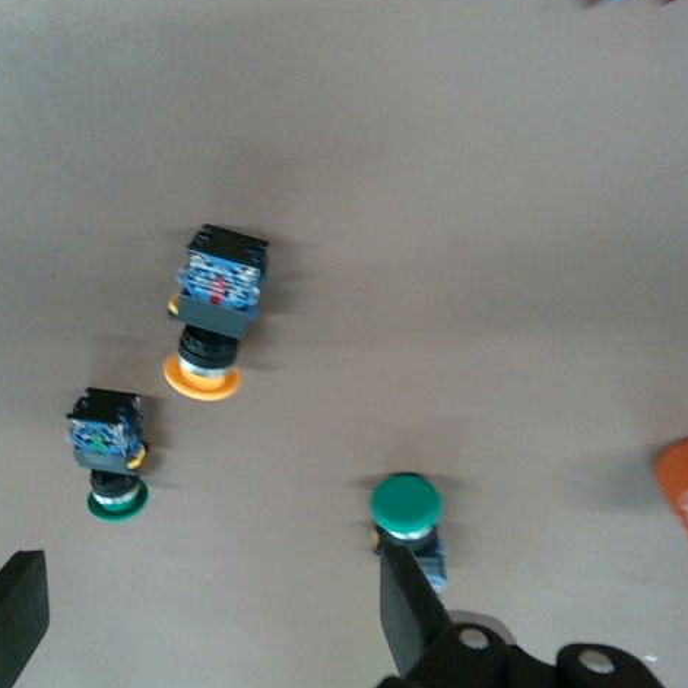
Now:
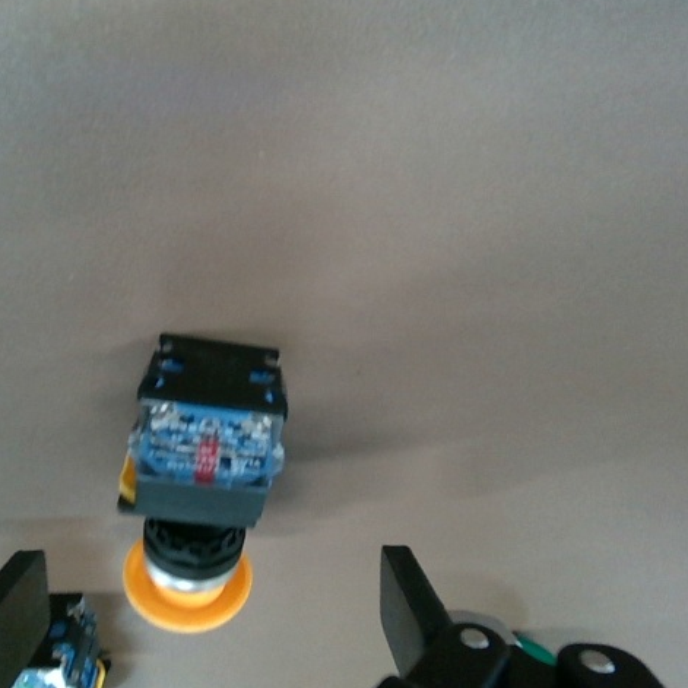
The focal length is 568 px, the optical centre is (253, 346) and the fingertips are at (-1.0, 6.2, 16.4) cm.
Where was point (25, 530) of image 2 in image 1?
[111, 343]
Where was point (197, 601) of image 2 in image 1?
[204, 383]
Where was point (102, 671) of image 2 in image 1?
[143, 449]
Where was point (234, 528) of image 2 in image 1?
[229, 337]
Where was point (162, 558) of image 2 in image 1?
[187, 351]
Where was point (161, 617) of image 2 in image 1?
[182, 389]
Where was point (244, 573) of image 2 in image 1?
[235, 376]
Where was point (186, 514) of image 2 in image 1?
[203, 323]
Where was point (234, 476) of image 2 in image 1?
[230, 302]
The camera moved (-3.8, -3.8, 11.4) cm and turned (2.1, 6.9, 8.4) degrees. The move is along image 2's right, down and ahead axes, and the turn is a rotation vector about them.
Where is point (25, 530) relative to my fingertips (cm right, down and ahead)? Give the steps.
In image 1: (111, 343)
Lens distortion: small
Corrected for the turn = (111, 343) rotated by (-2.1, -6.9, -8.4) degrees = (38, 391)
Disparity in y = 391 - 530 = -139 px
Pixels from centre = 391 - 346 = 45 px
Depth = (focal length * move down - pixels from centre * move ahead) / disparity = (568 * (-3.8) - 45 * 11.4) / (-139) = (-2158.4 - 513) / (-139) = -2671.4 / (-139) = 19.2 cm
Right of the camera = (x - centre x) * depth / focal length = (25 - 253) * 19.2 / 568 = -7.7 cm
Down from the camera = (y - centre y) * depth / focal length = (530 - 346) * 19.2 / 568 = 6.2 cm
From the fingertips = (right, down, depth) - fingertips = (-7.7, 6.2, 19.2) - (-1.0, 6.2, 16.4) = (-6.7, 0.0, 2.8) cm
Is that point where the fingertips would close? no
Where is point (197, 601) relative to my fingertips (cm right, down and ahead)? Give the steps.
In image 1: (204, 383)
Lens distortion: small
Corrected for the turn = (204, 383) rotated by (-2.1, -6.9, -8.4) degrees = (142, 417)
Disparity in y = 417 - 601 = -184 px
Pixels from centre = 417 - 346 = 71 px
Depth = (focal length * move down - pixels from centre * move ahead) / disparity = (568 * (-3.8) - 71 * 11.4) / (-184) = (-2158.4 - 809.4) / (-184) = -2967.8 / (-184) = 16.1 cm
Right of the camera = (x - centre x) * depth / focal length = (197 - 253) * 16.1 / 568 = -1.6 cm
Down from the camera = (y - centre y) * depth / focal length = (601 - 346) * 16.1 / 568 = 7.2 cm
From the fingertips = (right, down, depth) - fingertips = (-1.6, 7.2, 16.1) - (-1.0, 6.2, 16.4) = (-0.6, 1.0, -0.3) cm
Is that point where the fingertips would close? yes
